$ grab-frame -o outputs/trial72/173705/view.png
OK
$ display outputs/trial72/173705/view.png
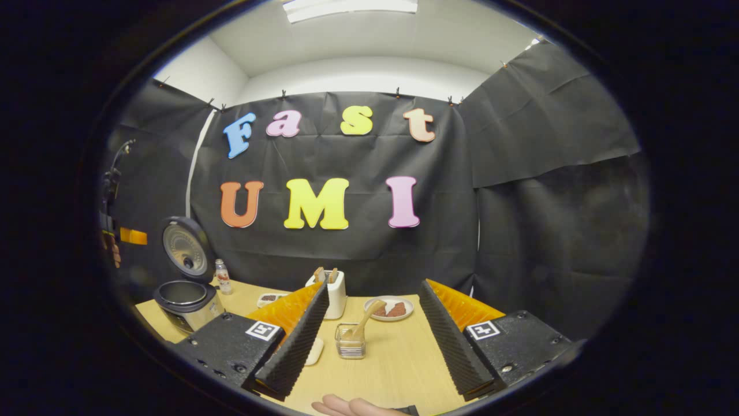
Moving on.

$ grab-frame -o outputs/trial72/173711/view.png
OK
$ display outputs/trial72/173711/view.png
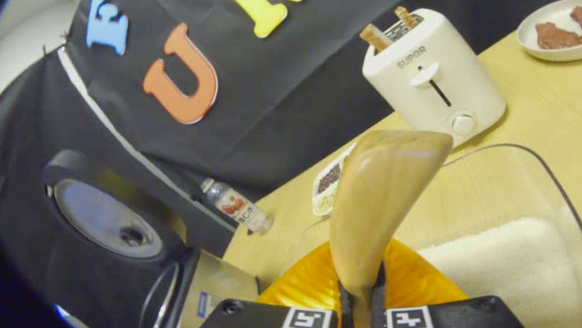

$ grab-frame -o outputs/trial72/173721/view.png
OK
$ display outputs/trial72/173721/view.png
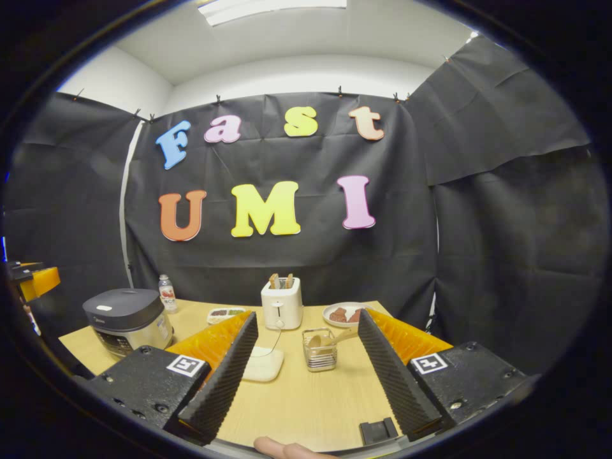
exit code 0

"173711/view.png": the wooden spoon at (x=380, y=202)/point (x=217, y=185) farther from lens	point (x=217, y=185)
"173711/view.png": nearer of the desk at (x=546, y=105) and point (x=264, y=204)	the desk at (x=546, y=105)
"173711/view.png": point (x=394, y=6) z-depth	18.1 in
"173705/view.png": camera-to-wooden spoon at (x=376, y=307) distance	18.0 in
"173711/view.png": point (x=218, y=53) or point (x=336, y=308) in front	point (x=336, y=308)
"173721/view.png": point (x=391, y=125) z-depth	41.7 in
